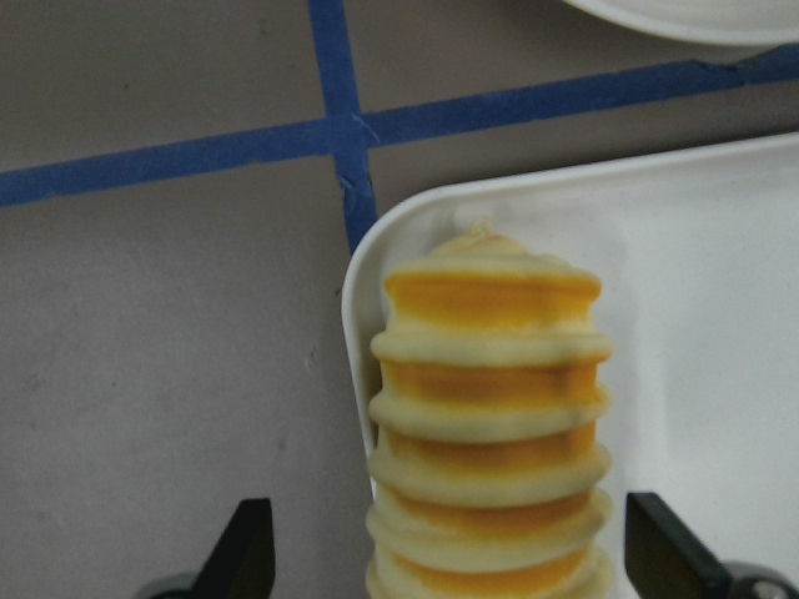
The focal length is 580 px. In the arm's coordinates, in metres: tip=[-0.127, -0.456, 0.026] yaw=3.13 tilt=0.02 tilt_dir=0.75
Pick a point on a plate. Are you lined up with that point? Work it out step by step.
Plate: at (687, 233)
Spot straight below the gripper: (446, 512)
Offset right in the image ≈ 0.073 m
Offset up in the image ≈ 0.076 m
Image right, in the arm's axes = (cos(yaw), sin(yaw)) = (cos(3.13), sin(3.13)) = (-1.000, 0.012)
Image up, in the arm's axes = (-sin(yaw), cos(yaw)) = (-0.012, -1.000)
Move = offset right · image right + offset up · image up = 0.073 · (-1.000, 0.012) + 0.076 · (-0.012, -1.000) = (-0.074, -0.075) m
Target = tip + move = (-0.127, -0.456) + (-0.074, -0.075) = (-0.201, -0.531) m
Distance to move = √((-0.074)² + (-0.075)²) = 0.105 m
Lined up (within 0.02 m)? 0.105 ≥ 0.02, so no
